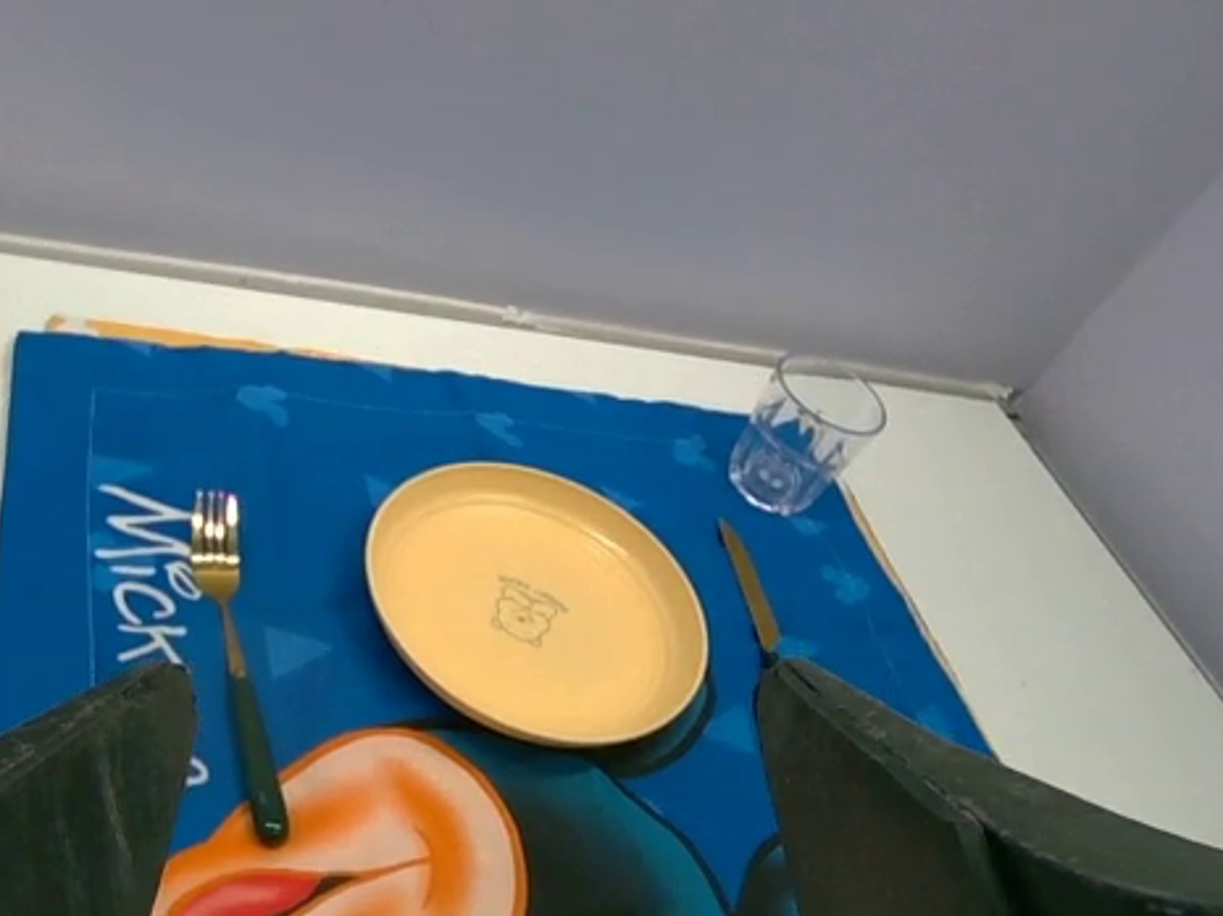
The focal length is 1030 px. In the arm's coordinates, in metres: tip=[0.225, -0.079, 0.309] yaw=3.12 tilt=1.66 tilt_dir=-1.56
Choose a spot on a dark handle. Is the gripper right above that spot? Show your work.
Dark handle: pixel (259, 769)
Spot straight below the gripper: below the picture
Error right in the picture ≈ -0.014 m
Error up in the picture ≈ 0.163 m
Picture right, in the arm's axes = (cos(yaw), sin(yaw)) = (cos(3.12), sin(3.12)) = (-1.000, 0.022)
Picture up, in the arm's axes = (-sin(yaw), cos(yaw)) = (-0.022, -1.000)
Move = error right · picture right + error up · picture up = -0.014 · (-1.000, 0.022) + 0.163 · (-0.022, -1.000) = (0.010, -0.163) m
Goal = tip + move = (0.225, -0.079) + (0.010, -0.163) = (0.235, -0.242) m
Distance to move = √(0.010² + (-0.163)²) = 0.163 m
Lined up (within 0.02 m)? 0.163 ≥ 0.02, so no
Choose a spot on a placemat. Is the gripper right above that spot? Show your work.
Placemat: pixel (458, 856)
Spot straight below the gripper: below the picture
Error right in the picture ≈ 0.082 m
Error up in the picture ≈ 0.139 m
Picture right, in the arm's axes = (cos(yaw), sin(yaw)) = (cos(3.12), sin(3.12)) = (-1.000, 0.022)
Picture up, in the arm's axes = (-sin(yaw), cos(yaw)) = (-0.022, -1.000)
Move = error right · picture right + error up · picture up = 0.082 · (-1.000, 0.022) + 0.139 · (-0.022, -1.000) = (-0.085, -0.137) m
Goal = tip + move = (0.225, -0.079) + (-0.085, -0.137) = (0.140, -0.216) m
Distance to move = √((-0.085)² + (-0.137)²) = 0.161 m
Lined up (within 0.02 m)? 0.161 ≥ 0.02, so no
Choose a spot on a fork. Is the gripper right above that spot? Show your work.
Fork: pixel (219, 567)
Spot straight below the gripper: below the picture
Error right in the picture ≈ -0.053 m
Error up in the picture ≈ 0.271 m
Picture right, in the arm's axes = (cos(yaw), sin(yaw)) = (cos(3.12), sin(3.12)) = (-1.000, 0.022)
Picture up, in the arm's axes = (-sin(yaw), cos(yaw)) = (-0.022, -1.000)
Move = error right · picture right + error up · picture up = -0.053 · (-1.000, 0.022) + 0.271 · (-0.022, -1.000) = (0.047, -0.272) m
Goal = tip + move = (0.225, -0.079) + (0.047, -0.272) = (0.272, -0.351) m
Distance to move = √(0.047² + (-0.272)²) = 0.276 m
Lined up (within 0.02 m)? 0.276 ≥ 0.02, so no
